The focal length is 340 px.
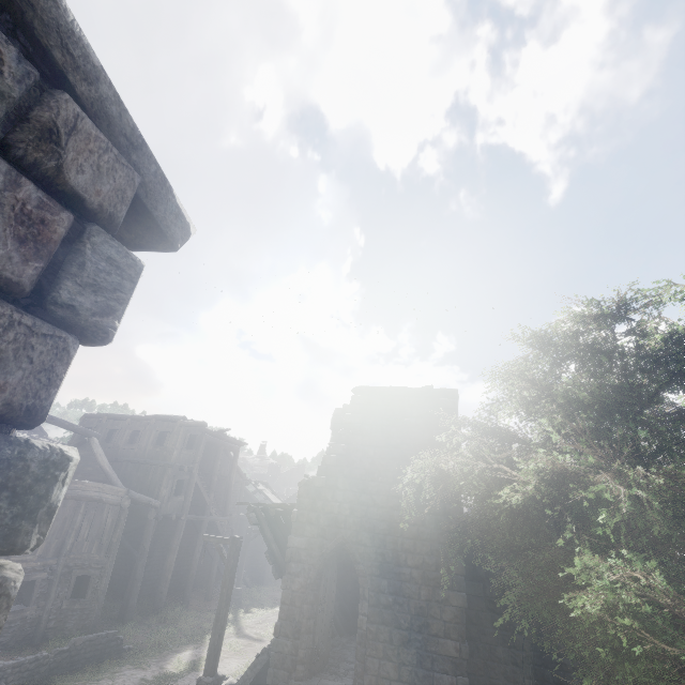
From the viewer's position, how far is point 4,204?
3.88ft

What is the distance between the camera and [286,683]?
10.6 metres

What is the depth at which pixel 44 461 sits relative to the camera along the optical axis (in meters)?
1.26

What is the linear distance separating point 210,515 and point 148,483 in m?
5.69

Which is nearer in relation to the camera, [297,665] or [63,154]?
[63,154]

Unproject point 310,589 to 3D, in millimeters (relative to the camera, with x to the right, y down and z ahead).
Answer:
(-1072, 8379, 11633)

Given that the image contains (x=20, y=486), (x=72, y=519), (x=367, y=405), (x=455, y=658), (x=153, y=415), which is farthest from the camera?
(x=153, y=415)

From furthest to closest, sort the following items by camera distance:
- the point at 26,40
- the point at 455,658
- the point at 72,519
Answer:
the point at 72,519
the point at 455,658
the point at 26,40

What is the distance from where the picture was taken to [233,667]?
13.6 meters

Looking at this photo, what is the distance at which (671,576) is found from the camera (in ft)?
13.9

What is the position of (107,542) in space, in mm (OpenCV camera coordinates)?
(-11457, 9735, 16703)

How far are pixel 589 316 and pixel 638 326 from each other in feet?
3.26

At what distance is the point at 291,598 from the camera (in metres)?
11.6

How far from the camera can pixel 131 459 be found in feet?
72.1

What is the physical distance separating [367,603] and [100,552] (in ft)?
44.3

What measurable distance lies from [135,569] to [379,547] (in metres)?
14.6

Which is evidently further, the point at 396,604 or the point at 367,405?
the point at 367,405

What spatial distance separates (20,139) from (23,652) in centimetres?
1963

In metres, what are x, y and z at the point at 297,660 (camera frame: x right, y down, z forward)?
(-1.44, 10.05, 10.81)

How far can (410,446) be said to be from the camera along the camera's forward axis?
13.0m

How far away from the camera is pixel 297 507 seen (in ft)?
42.2

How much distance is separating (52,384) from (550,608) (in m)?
7.42

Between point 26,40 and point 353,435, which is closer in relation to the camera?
point 26,40
